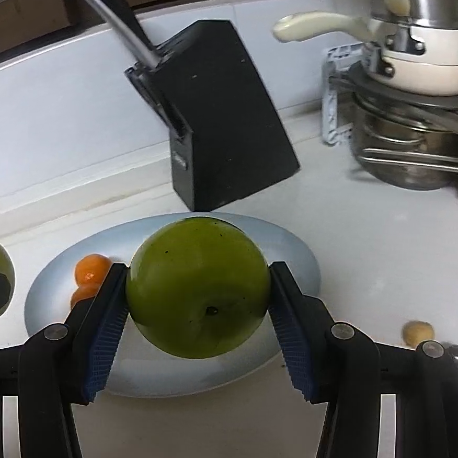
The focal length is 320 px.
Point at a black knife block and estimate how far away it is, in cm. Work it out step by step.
Location: (232, 149)
Edges: (170, 132), (265, 89)
Size in the image = sqrt((265 - 170)**2 + (132 - 89)**2) = 104 px
Real size ~ 12.5 cm
Distance from the camera = focal length * real size / size in the image = 320 * 12.5 / 104 = 38.5 cm
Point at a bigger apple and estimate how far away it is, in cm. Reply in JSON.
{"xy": [197, 283], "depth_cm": 9.5}
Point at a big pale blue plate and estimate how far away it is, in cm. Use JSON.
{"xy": [145, 370], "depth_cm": 24.6}
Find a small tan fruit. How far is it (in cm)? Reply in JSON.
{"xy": [415, 331], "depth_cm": 20.6}
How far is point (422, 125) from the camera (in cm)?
32.5
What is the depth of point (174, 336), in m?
0.098
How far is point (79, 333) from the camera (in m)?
0.077
